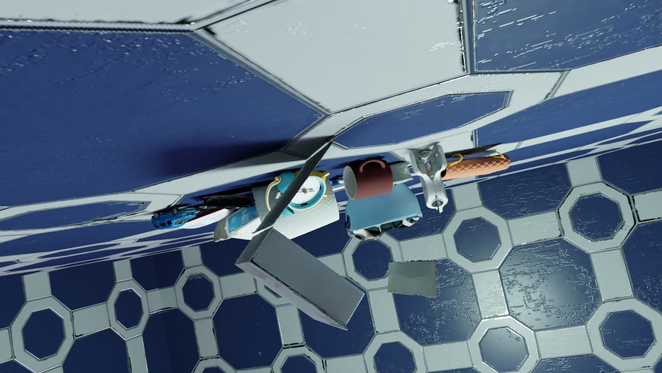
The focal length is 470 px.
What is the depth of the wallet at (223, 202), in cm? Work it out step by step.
Edges: (199, 205), (254, 203)
True span ~ 11.9 cm
Span in the image = sqrt((254 - 199)**2 + (205 - 203)**2) = 55 px
Distance = focal length * true span / span in the image = 470 * 11.9 / 55 = 101.7 cm
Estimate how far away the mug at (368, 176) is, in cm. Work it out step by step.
Edges: (343, 178), (393, 178)
True span ~ 10.3 cm
Span in the image = 393 - 343 = 50 px
Distance = focal length * true span / span in the image = 470 * 10.3 / 50 = 96.8 cm
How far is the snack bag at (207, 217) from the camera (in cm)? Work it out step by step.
Edges: (180, 227), (233, 209)
True span ~ 14.2 cm
Span in the image = sqrt((233 - 180)**2 + (227 - 209)**2) = 56 px
Distance = focal length * true span / span in the image = 470 * 14.2 / 56 = 119.2 cm
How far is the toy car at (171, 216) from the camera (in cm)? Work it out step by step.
Edges: (151, 220), (196, 212)
True span ~ 10.6 cm
Span in the image = sqrt((196 - 151)**2 + (220 - 212)**2) = 46 px
Distance = focal length * true span / span in the image = 470 * 10.6 / 46 = 108.3 cm
